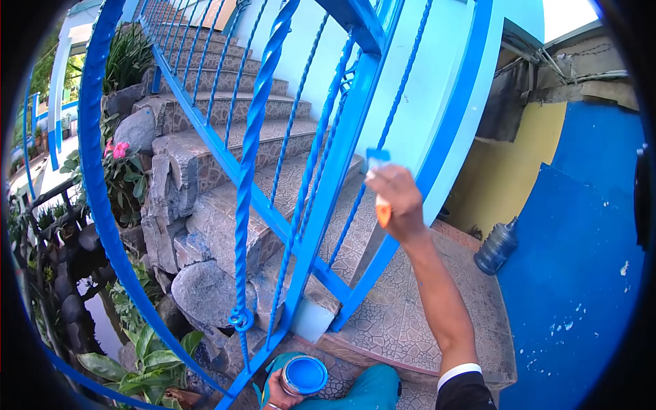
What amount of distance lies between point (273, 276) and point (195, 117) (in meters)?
0.640

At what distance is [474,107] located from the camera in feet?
4.133

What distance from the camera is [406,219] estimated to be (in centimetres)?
31.6

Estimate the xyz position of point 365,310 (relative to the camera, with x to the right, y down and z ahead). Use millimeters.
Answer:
(154, 493, 822)

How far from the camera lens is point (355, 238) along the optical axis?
100.5 cm

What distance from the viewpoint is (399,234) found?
33.3 cm

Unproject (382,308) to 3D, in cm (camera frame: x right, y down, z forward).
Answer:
(24.1, 50.6, 85.6)

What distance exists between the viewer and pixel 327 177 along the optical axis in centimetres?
41.5

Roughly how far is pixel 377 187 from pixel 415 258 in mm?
142

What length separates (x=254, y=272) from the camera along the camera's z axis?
2.124ft

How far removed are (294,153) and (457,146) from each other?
1.234 metres

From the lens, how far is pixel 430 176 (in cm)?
40.4

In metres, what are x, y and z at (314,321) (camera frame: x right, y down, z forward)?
(-0.058, 0.445, 0.666)

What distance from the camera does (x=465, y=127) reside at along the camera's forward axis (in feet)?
4.374

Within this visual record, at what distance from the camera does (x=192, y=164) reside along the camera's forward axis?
59.0 cm

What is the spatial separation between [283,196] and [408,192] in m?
0.614

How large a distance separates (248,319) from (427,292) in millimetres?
317

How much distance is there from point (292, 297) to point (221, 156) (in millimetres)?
499
